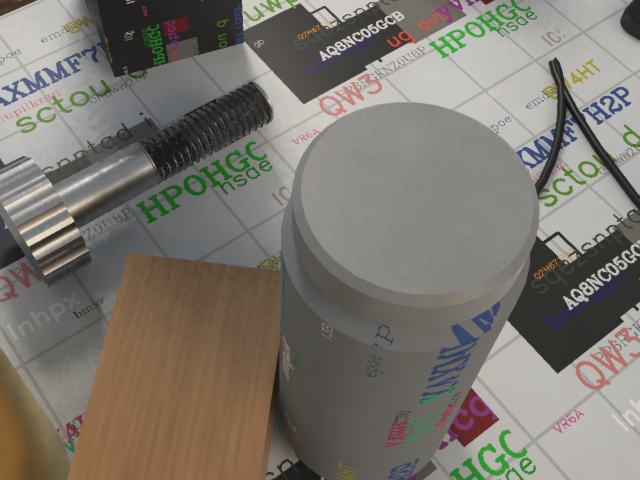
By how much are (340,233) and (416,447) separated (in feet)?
0.343

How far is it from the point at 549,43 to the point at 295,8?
5.10 inches

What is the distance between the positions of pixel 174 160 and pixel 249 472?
13.5 centimetres

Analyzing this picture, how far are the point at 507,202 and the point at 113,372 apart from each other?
0.491ft

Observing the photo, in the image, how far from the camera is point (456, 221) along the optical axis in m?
0.189

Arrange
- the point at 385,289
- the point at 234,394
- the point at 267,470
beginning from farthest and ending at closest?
the point at 267,470 > the point at 234,394 > the point at 385,289

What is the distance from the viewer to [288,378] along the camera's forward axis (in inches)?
10.01

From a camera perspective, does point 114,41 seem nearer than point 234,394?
No

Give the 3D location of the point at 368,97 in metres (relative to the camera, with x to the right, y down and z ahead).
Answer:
(0.023, -0.068, 0.397)

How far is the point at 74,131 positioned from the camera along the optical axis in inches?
14.89

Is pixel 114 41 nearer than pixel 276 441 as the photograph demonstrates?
No

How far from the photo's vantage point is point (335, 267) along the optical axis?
18.3cm

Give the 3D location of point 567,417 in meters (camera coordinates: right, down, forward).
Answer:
(0.094, 0.067, 0.318)

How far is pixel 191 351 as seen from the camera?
28.2 cm

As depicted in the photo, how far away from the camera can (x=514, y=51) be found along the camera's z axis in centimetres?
41.7

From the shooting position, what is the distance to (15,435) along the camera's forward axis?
0.232m

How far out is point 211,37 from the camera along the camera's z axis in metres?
0.399

